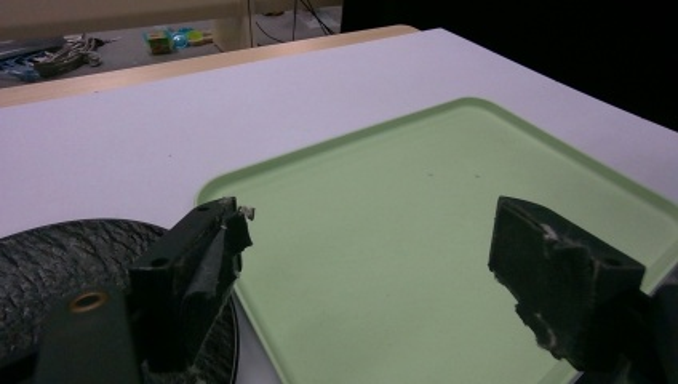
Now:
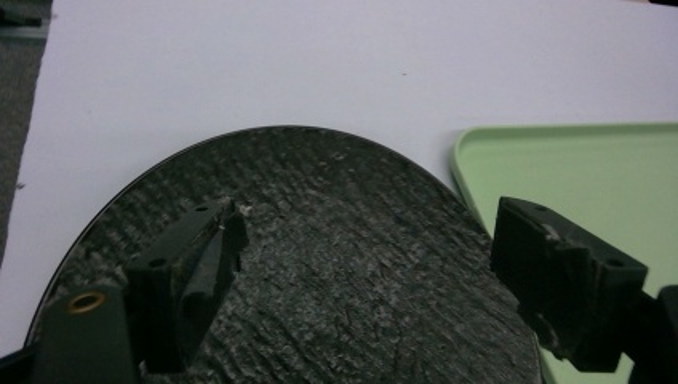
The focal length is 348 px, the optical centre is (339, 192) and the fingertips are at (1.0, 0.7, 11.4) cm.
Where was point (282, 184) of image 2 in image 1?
[17, 280]
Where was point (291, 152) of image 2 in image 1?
[25, 252]
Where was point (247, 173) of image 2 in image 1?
out of view
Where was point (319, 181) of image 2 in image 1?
[55, 266]
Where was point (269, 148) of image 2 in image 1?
[1, 254]
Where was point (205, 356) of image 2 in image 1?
out of view
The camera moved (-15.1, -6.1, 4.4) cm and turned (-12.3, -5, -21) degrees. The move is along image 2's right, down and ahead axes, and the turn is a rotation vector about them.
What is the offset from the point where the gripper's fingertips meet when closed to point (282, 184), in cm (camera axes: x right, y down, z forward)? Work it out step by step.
Same point in image 1: (17, 280)
Lens distortion: small
Without the rotation = (17, 280) rotated by (12.3, 5, 21) degrees = (71, 95)
Shift in x = 71 - 282 = -211 px
Pixels from centre = 71 - 339 = -268 px
Depth = (focal length * move right - pixels from centre * move ahead) / shift = (348 * (-15.1) - (-268) * 4.4) / (-211) = (-5254.8 - (-1179.2)) / (-211) = -4075.6 / (-211) = 19.3 cm
Right of the camera = (x - centre x) * depth / focal length = (282 - 339) * 19.3 / 348 = -3.2 cm
Down from the camera = (y - centre y) * depth / focal length = (184 - 192) * 19.3 / 348 = -0.4 cm
Offset = (right, down, depth) - fingertips = (-3.2, -0.4, 19.3) - (1.0, 0.7, 11.4) = (-4.2, -1.1, 7.9) cm
Between the fingers? no
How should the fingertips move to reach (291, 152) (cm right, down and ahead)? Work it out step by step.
Same point in image 1: (25, 252)
Lens distortion: small
Without the rotation = (25, 252) rotated by (12.3, 5, 21) degrees = (83, 72)
Shift in x = 83 - 291 = -208 px
Pixels from centre = 83 - 339 = -256 px
Depth = (focal length * move right - pixels from centre * move ahead) / shift = (348 * (-15.1) - (-256) * 4.4) / (-208) = (-5254.8 - (-1126.4)) / (-208) = -4128.4 / (-208) = 19.8 cm
Right of the camera = (x - centre x) * depth / focal length = (291 - 339) * 19.8 / 348 = -2.7 cm
Down from the camera = (y - centre y) * depth / focal length = (152 - 192) * 19.8 / 348 = -2.3 cm
Offset = (right, down, depth) - fingertips = (-2.7, -2.3, 19.8) - (1.0, 0.7, 11.4) = (-3.7, -3.0, 8.4) cm
Between the fingers? no
